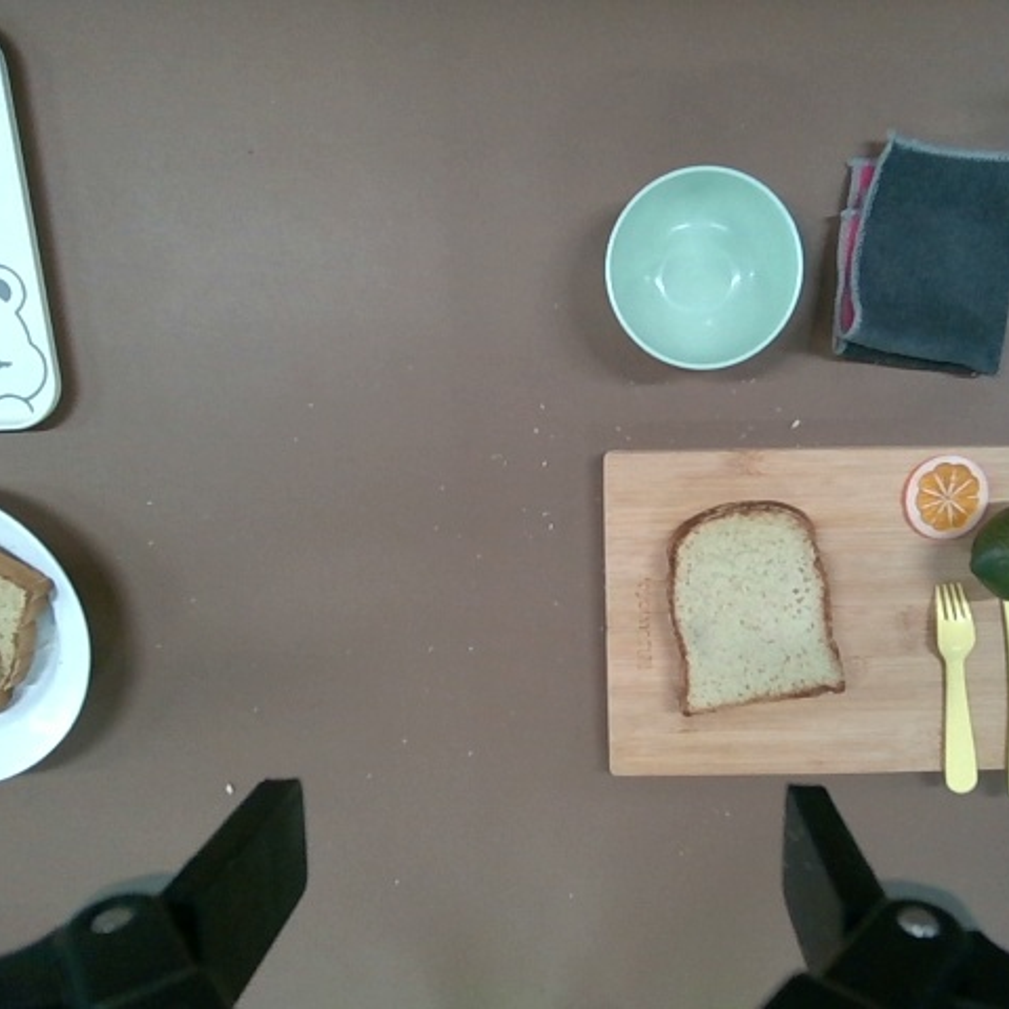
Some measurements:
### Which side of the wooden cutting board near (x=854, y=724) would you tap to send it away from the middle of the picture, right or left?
left

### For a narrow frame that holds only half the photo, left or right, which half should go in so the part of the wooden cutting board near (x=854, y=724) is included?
right

